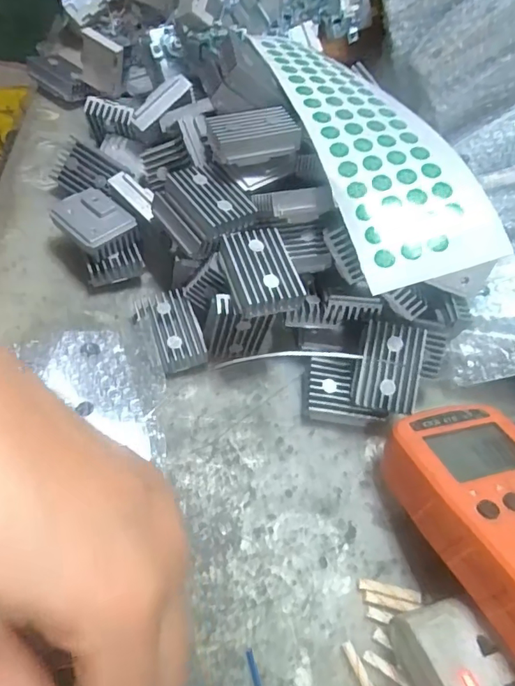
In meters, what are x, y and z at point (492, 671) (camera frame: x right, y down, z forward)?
(0.089, 0.124, 0.186)

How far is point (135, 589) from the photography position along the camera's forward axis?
114 mm

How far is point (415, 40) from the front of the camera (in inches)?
13.94

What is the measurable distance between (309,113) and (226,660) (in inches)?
10.53

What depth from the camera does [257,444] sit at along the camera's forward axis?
257 millimetres

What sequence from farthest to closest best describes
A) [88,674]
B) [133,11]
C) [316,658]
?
[133,11], [316,658], [88,674]

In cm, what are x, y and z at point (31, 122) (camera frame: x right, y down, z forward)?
(-16.2, -15.8, 35.5)

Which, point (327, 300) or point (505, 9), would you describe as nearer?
point (327, 300)

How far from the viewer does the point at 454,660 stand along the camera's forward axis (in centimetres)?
18.8

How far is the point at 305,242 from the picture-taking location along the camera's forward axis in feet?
0.89

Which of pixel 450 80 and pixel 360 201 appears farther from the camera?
pixel 450 80

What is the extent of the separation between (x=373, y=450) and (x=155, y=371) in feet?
0.41

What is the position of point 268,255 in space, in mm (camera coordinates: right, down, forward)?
(5, -44, 250)

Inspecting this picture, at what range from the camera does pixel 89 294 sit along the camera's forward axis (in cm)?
28.7

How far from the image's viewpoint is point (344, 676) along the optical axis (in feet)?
0.68

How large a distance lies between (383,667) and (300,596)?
44mm

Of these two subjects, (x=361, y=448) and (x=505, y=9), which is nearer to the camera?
(x=361, y=448)

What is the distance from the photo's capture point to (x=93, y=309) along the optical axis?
281 mm

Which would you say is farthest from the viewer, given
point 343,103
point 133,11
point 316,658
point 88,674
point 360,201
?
point 133,11

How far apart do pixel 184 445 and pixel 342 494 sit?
8.4cm

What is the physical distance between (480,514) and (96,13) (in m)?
0.46

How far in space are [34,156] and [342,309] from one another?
23.7 cm

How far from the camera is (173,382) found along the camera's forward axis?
0.27 meters
